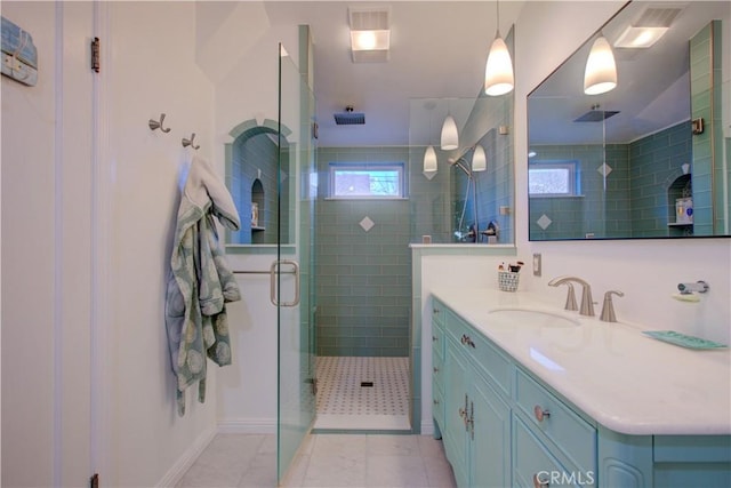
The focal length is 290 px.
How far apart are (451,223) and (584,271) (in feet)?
3.95

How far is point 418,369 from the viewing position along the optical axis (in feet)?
6.73

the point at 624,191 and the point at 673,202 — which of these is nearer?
the point at 673,202

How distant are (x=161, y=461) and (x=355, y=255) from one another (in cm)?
254

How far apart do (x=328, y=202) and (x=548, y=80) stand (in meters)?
2.55

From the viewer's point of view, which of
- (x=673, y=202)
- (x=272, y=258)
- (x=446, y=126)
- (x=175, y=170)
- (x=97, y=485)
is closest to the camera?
(x=673, y=202)

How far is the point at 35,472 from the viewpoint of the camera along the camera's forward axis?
0.95m

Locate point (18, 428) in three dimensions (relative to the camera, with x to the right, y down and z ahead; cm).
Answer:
(-106, 56, 90)

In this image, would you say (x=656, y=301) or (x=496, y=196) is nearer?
(x=656, y=301)

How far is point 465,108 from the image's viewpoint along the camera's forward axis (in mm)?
2424

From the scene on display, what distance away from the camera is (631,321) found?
112 cm

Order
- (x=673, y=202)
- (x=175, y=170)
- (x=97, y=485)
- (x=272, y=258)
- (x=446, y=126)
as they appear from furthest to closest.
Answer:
(x=446, y=126), (x=272, y=258), (x=175, y=170), (x=97, y=485), (x=673, y=202)

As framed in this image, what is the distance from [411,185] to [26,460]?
252 cm

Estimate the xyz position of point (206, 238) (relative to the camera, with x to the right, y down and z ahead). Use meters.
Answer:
(-0.86, -0.03, 1.58)

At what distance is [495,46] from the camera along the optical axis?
4.96 ft

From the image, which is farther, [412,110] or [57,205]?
[412,110]

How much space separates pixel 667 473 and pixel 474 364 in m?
0.68

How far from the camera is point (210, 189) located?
1614 millimetres

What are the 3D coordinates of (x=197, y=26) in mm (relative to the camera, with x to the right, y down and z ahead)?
(-1028, -1325, 1792)

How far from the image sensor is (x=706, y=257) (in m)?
0.88

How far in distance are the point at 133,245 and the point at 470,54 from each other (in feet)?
8.11

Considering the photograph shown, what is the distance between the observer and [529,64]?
1836 mm

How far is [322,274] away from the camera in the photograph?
3.65m
